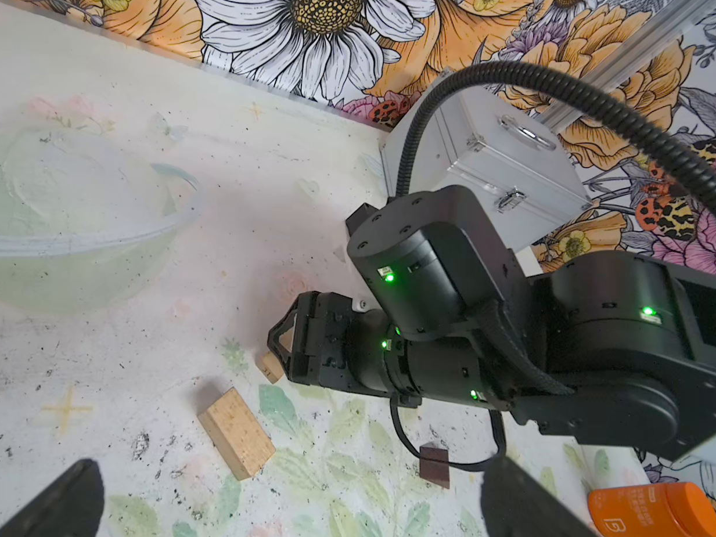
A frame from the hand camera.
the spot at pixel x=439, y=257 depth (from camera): 7.8 inches
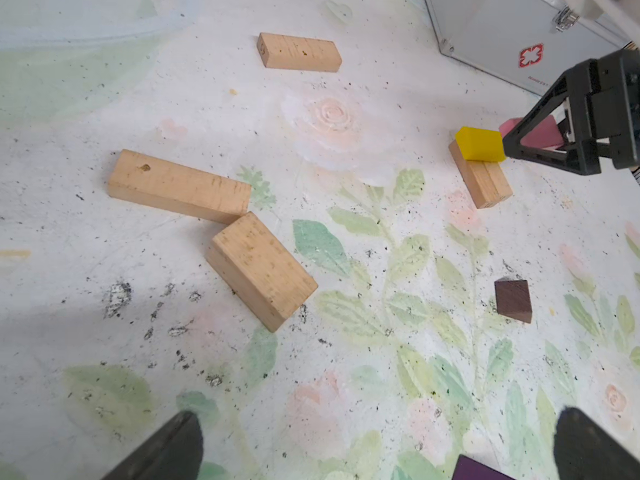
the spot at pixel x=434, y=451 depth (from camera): 9.3 inches
